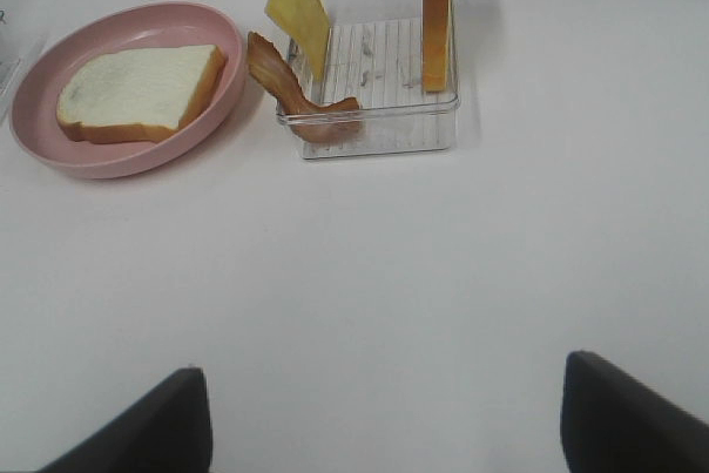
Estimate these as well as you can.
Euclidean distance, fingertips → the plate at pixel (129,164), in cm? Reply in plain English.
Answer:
roughly 39.3 centimetres
